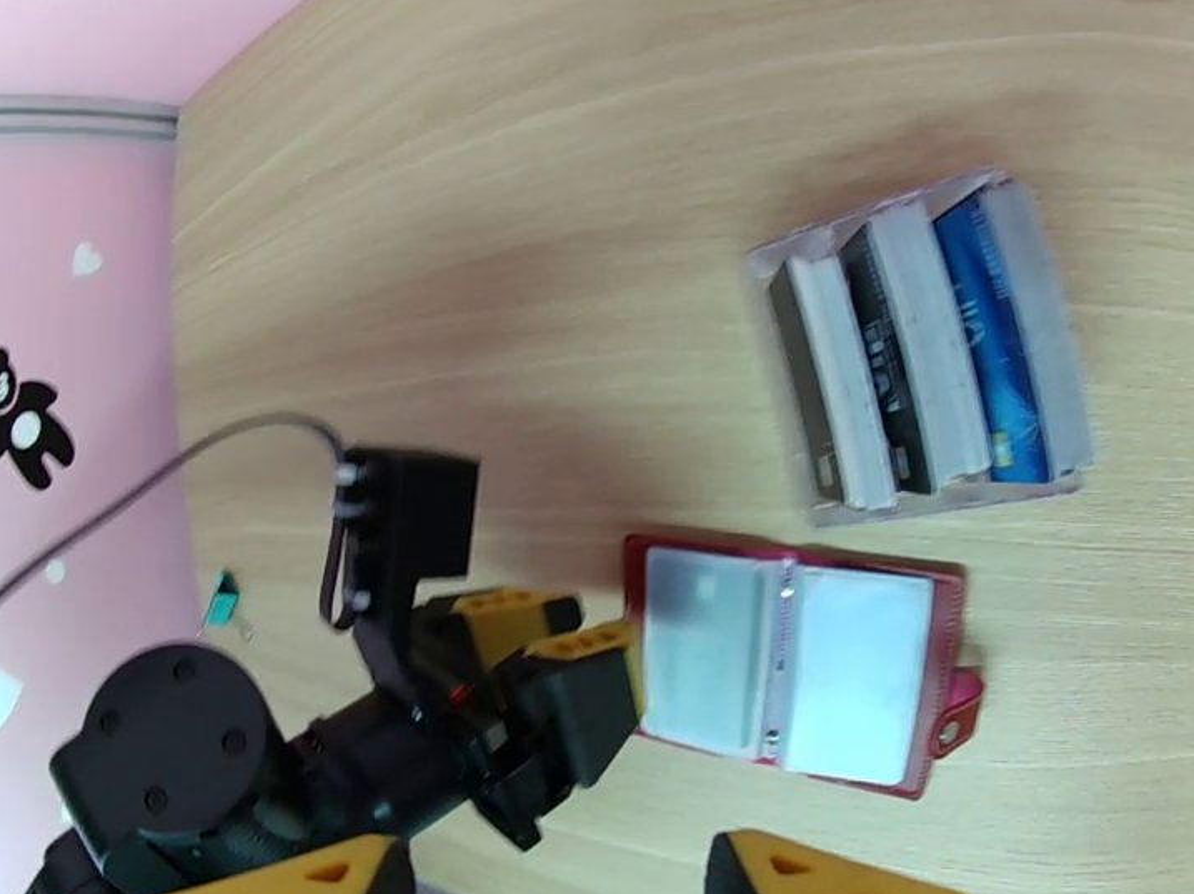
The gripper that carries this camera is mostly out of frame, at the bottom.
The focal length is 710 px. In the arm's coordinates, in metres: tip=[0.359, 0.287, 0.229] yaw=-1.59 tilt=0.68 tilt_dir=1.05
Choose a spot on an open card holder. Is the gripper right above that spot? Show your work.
Open card holder: pixel (795, 656)
Spot straight below the gripper: (866, 563)
Gap right in the image ≈ -0.027 m
Gap up in the image ≈ -0.044 m
Image right, in the arm's axes = (cos(yaw), sin(yaw)) = (cos(-1.59), sin(-1.59)) = (-0.019, -1.000)
Image up, in the arm's axes = (-sin(yaw), cos(yaw)) = (1.000, -0.019)
Move = gap right × image right + gap up × image up = -0.027 × (-0.019, -1.000) + (-0.044) × (1.000, -0.019) = (-0.043, 0.028) m
New position = tip + move = (0.359, 0.287) + (-0.043, 0.028) = (0.316, 0.315) m
Distance to move = √((-0.043)² + 0.028²) = 0.051 m
Lined up (within 0.02 m)? 0.051 ≥ 0.02, so no
